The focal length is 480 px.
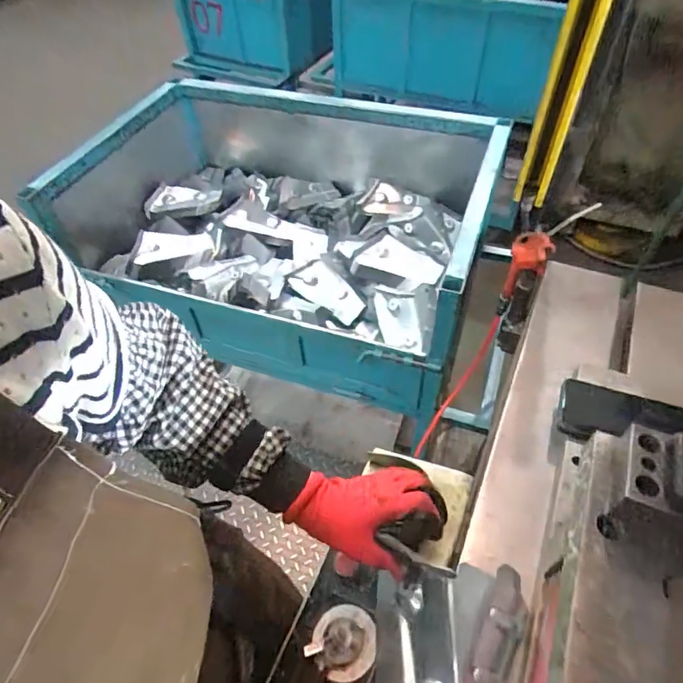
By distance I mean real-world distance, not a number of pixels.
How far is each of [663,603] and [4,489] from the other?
0.429 metres

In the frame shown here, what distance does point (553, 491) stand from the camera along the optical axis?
545mm

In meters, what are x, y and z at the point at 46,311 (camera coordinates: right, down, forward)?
(-0.138, -0.014, 0.226)

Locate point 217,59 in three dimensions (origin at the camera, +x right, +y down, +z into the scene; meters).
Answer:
(-0.574, -1.309, 2.241)

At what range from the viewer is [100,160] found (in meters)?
1.353

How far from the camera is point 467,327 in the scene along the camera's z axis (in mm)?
2398

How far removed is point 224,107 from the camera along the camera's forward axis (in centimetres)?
138.6

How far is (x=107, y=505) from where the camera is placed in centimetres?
23.0

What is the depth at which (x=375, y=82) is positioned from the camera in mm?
2217

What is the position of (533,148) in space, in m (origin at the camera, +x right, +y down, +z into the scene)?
(0.311, -0.312, 0.783)

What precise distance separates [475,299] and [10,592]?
7.564 feet

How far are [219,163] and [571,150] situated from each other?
1628mm

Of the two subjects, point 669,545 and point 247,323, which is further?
point 247,323

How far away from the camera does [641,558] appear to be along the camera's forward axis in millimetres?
376

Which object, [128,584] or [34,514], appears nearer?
[34,514]

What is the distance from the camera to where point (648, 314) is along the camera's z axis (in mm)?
731

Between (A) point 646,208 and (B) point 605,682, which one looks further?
(A) point 646,208

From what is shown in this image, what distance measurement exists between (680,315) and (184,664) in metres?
0.769

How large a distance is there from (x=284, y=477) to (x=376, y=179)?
1091 millimetres

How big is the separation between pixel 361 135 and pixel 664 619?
122.7cm

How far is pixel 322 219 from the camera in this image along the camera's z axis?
1352 mm

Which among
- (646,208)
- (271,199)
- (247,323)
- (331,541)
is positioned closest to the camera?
(331,541)

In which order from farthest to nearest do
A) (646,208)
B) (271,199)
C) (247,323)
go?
(646,208)
(271,199)
(247,323)
